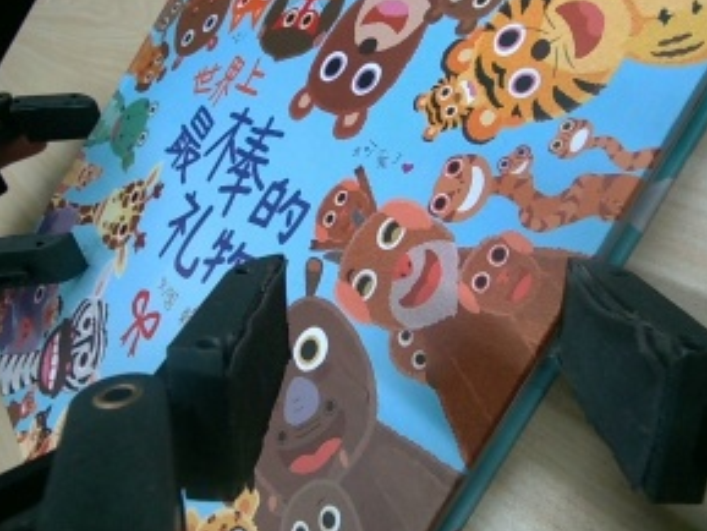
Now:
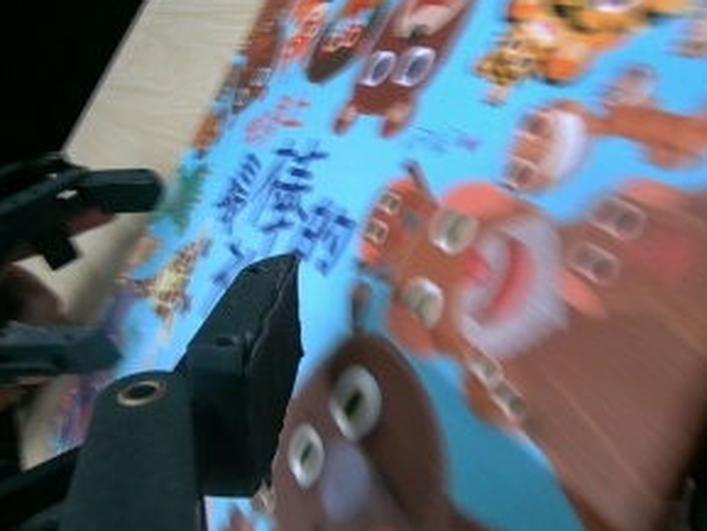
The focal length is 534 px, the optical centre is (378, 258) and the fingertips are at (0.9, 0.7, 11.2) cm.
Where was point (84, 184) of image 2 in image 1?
[10, 109]
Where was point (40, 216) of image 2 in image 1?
out of view
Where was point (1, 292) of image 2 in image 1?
out of view
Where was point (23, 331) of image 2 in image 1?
out of view
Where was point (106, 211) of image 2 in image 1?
[35, 140]
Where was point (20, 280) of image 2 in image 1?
out of view
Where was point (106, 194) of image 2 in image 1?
[36, 120]
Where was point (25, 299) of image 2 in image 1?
out of view
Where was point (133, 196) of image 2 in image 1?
[67, 123]
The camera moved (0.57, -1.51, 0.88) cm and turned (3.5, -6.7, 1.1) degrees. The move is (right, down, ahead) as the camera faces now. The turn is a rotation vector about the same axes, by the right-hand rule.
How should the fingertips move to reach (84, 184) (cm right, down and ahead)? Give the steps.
Match in image 1: (10, 109)
Lens distortion: small
Without the rotation = (10, 109) rotated by (-3.5, 6.7, -1.1) degrees = (98, 158)
Parallax in y = 158 - 184 = -26 px
Pixels from centre = 158 - 258 = -100 px
Depth = (focal length * move down - pixels from centre * move ahead) / parallax = (534 * (-1.51) - (-100) * 0.88) / (-26) = (-806.34 - (-88)) / (-26) = -718.34 / (-26) = 27.6 cm
Right of the camera = (x - centre x) * depth / focal length = (84 - 378) * 27.6 / 534 = -15.2 cm
Down from the camera = (y - centre y) * depth / focal length = (184 - 258) * 27.6 / 534 = -3.8 cm
From the fingertips = (right, down, depth) - fingertips = (-15.2, -3.8, 27.6) - (0.9, 0.7, 11.2) = (-16.1, -4.5, 16.4) cm
If I closed now, would that point be between the fingertips? no
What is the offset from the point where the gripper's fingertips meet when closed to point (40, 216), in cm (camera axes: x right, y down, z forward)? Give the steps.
Match in image 1: out of view, so can't triangulate
Depth by eye: about 26.5 cm
Right of the camera = (x - centre x) * depth / focal length = (40 - 378) * 26.5 / 534 = -16.8 cm
Down from the camera = (y - centre y) * depth / focal length = (216 - 258) * 26.5 / 534 = -2.1 cm
From the fingertips = (right, down, depth) - fingertips = (-16.8, -2.1, 26.5) - (0.9, 0.7, 11.2) = (-17.7, -2.8, 15.3) cm
If I closed now, would that point be between the fingertips? no
